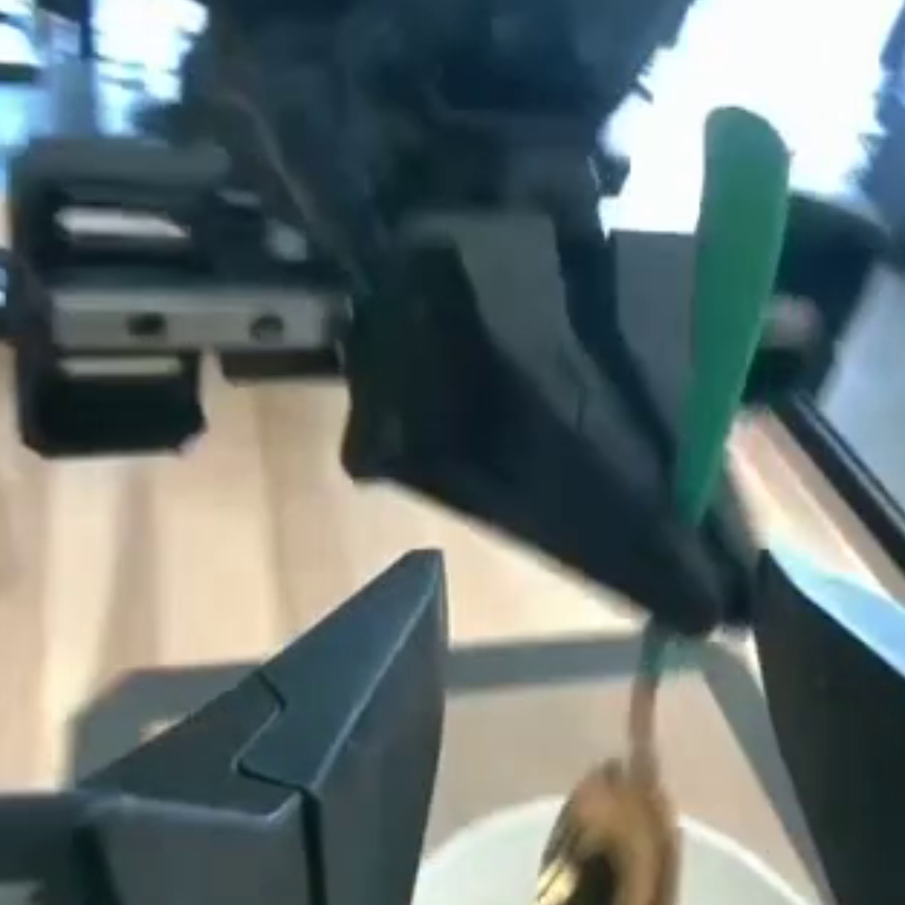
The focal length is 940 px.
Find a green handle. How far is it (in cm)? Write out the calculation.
Location: (730, 302)
Endpoints: (713, 498), (753, 113)
Span in the image = √((753 - 713)² + (498 - 113)²) = 387 px
Actual span ≈ 5.7 cm
Distance from the camera = focal length · actual span / span in the image = 940 · 5.7 / 387 = 13.8 cm
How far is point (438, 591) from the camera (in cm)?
9.4
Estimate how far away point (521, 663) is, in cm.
42.2
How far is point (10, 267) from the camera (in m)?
0.15
